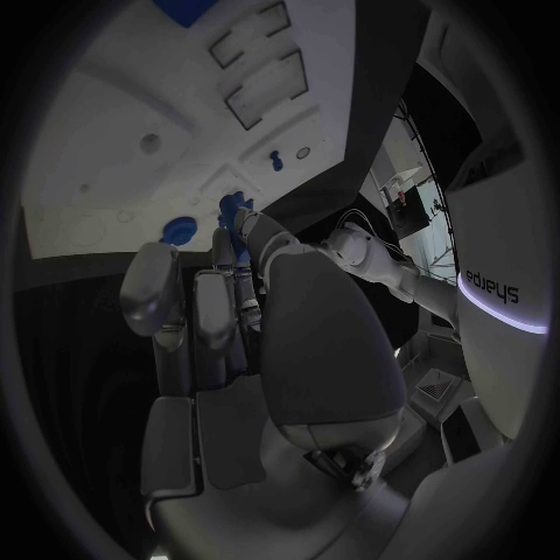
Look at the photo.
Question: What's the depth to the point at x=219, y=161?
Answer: 16.7 centimetres

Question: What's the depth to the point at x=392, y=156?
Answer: 101.4 centimetres

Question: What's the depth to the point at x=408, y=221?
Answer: 121.1 centimetres

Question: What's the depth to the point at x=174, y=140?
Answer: 10.2 centimetres

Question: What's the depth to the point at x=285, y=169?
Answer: 23.6 centimetres

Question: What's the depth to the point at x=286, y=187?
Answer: 29.6 centimetres

